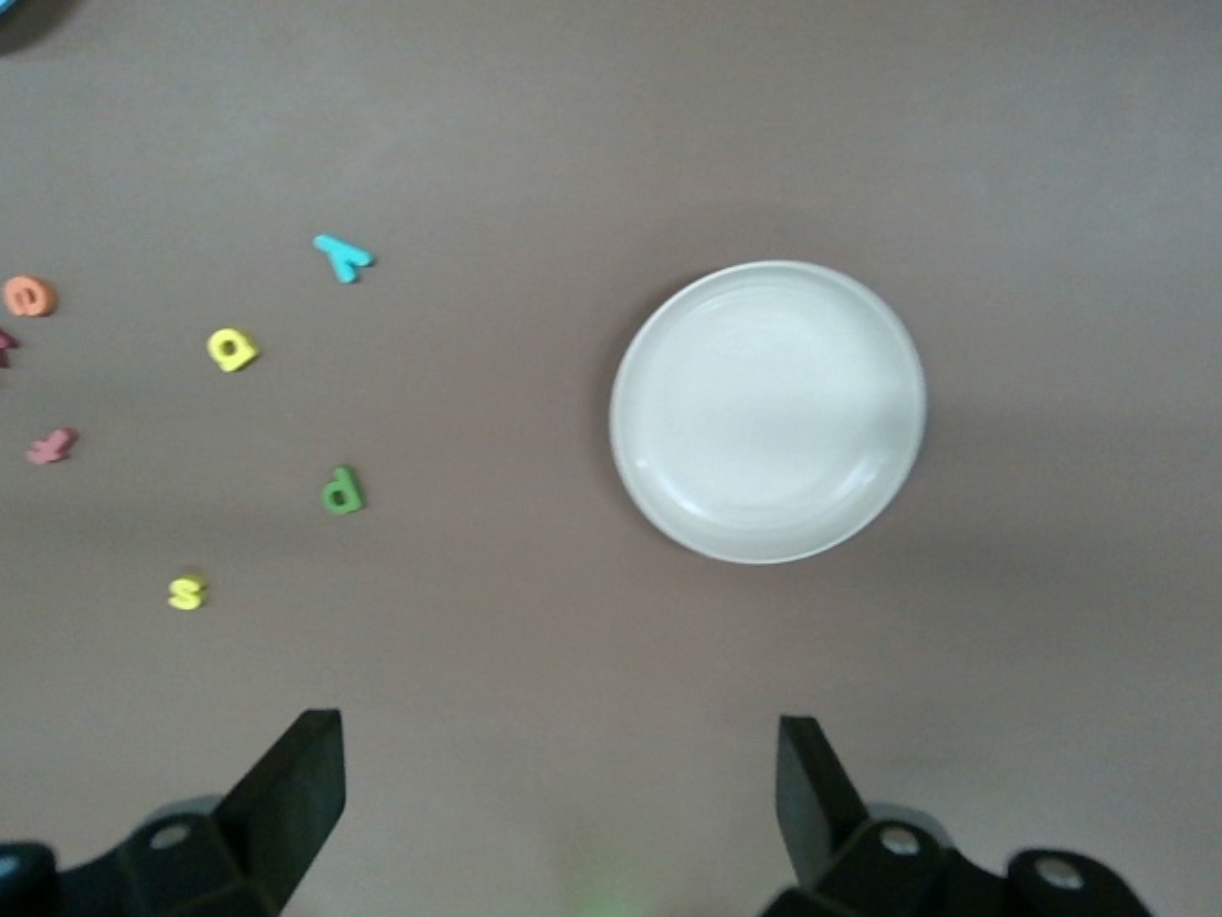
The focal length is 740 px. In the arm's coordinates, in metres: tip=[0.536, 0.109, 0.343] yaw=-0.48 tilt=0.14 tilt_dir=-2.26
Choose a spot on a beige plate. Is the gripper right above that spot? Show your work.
Beige plate: at (768, 411)
Where the gripper would land: (608, 426)
Error right in the picture ≈ 0.105 m
Error up in the picture ≈ 0.005 m
Picture right, in the arm's axes = (cos(yaw), sin(yaw)) = (cos(-0.48), sin(-0.48)) = (0.887, -0.462)
Picture up, in the arm's axes = (-sin(yaw), cos(yaw)) = (0.462, 0.887)
Move = error right · picture right + error up · picture up = 0.105 · (0.887, -0.462) + 0.005 · (0.462, 0.887) = (0.095, -0.044) m
Goal = tip + move = (0.536, 0.109) + (0.095, -0.044) = (0.631, 0.065) m
Distance to move = √(0.095² + (-0.044)²) = 0.105 m
Lined up (within 0.02 m)? 0.105 ≥ 0.02, so no
